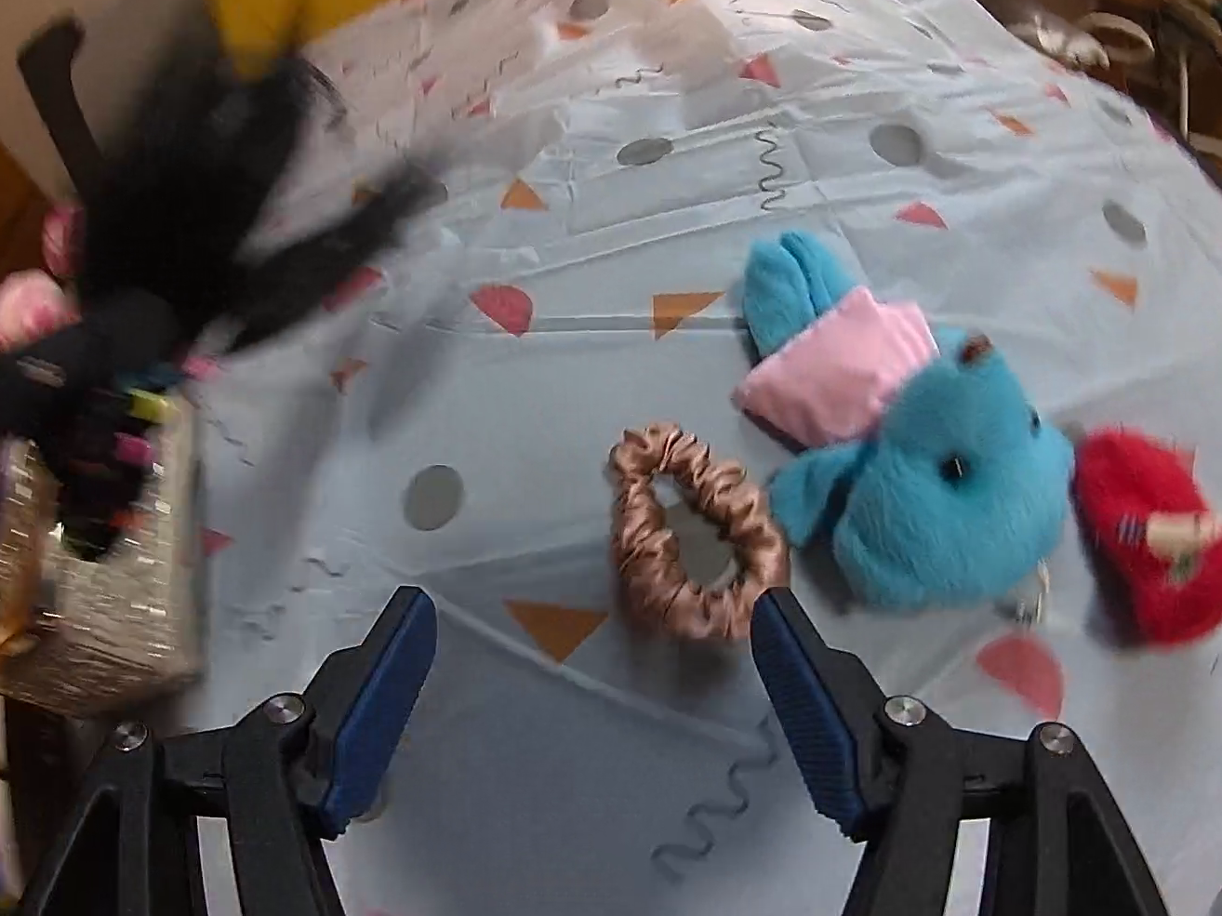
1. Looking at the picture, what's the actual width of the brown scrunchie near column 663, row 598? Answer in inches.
around 2.0 in
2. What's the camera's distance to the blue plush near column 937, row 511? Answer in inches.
around 4.7 in
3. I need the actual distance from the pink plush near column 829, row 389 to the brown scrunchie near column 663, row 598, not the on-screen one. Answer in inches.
around 3.2 in
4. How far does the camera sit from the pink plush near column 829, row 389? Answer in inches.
around 6.6 in
